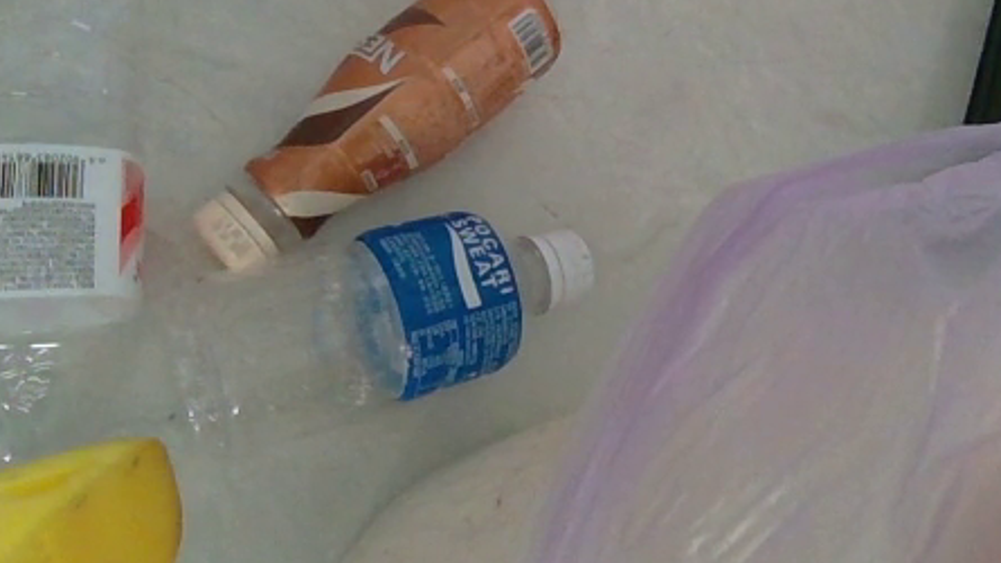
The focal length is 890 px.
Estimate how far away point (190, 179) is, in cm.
34.9
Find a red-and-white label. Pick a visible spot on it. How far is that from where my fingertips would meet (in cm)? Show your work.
Where the fingertips would meet: at (557, 485), depth ≈ 9.3 cm
Red-and-white label: at (34, 221), depth ≈ 26.7 cm
Ahead = object depth - fingertip depth = 26.7 - 9.3 = 17.4 cm
Right of the fingertips ≈ -15.8 cm
Down from the fingertips ≈ -1.4 cm
Total distance = √(ahead² + right² + down²) = √(17.4² + (-15.8)² + (-1.4)²) = 23.5 cm
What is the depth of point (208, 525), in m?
0.31
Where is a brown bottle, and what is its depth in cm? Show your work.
Location: (464, 48)
Edges: (334, 70), (414, 170)
Size in pixels = √((414 - 334)² + (170 - 70)²) = 128 px
Actual size ≈ 5.0 cm
Distance from the camera = focal length · actual size / size in pixels = 890 · 5.0 / 128 = 34.8 cm
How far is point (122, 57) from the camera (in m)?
0.35
